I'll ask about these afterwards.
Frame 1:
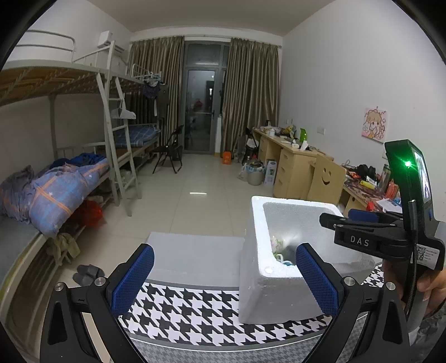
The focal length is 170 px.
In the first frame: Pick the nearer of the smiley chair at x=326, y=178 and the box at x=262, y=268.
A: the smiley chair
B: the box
B: the box
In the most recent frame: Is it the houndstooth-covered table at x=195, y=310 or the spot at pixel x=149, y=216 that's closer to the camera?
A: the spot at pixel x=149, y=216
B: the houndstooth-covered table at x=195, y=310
B: the houndstooth-covered table at x=195, y=310
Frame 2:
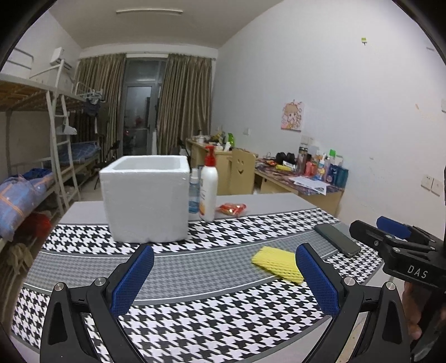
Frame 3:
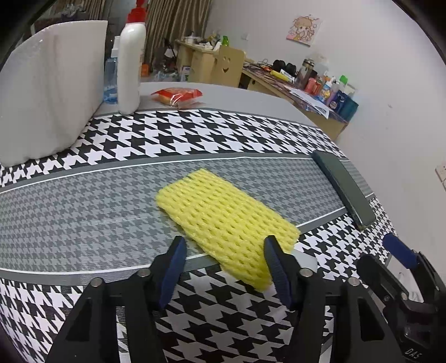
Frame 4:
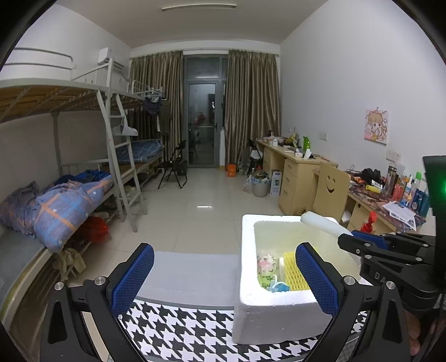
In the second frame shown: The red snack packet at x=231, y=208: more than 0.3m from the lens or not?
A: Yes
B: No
A: Yes
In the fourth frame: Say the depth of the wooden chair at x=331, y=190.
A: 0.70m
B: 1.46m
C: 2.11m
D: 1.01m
D: 1.01m
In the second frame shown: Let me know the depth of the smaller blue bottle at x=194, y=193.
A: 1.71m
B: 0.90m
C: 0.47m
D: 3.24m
C: 0.47m
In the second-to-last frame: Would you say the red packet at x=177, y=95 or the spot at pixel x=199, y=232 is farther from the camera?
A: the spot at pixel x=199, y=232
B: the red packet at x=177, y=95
B: the red packet at x=177, y=95
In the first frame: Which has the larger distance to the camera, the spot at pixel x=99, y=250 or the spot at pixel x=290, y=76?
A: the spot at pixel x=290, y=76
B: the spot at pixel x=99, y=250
A: the spot at pixel x=290, y=76
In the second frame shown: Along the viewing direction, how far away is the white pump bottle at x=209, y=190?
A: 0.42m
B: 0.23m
A: 0.42m
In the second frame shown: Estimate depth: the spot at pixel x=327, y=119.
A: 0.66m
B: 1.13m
B: 1.13m
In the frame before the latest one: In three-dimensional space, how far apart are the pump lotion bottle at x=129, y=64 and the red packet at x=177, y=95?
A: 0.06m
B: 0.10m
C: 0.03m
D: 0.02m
B: 0.10m
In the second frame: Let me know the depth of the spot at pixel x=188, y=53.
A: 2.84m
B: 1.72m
A: 2.84m
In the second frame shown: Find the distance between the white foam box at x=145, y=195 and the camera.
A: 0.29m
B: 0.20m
A: 0.29m
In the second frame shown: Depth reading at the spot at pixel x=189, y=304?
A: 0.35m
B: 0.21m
B: 0.21m
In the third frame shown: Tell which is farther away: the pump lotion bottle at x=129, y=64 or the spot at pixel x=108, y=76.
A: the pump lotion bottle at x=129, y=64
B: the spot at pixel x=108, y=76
B: the spot at pixel x=108, y=76
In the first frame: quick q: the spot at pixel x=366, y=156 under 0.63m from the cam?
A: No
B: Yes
A: No
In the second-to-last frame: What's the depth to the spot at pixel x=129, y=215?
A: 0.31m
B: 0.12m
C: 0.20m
B: 0.12m
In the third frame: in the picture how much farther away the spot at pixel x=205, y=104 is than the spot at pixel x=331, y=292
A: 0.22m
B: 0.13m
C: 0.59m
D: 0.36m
A: 0.22m
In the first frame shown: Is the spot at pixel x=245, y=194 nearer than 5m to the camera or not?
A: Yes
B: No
A: Yes
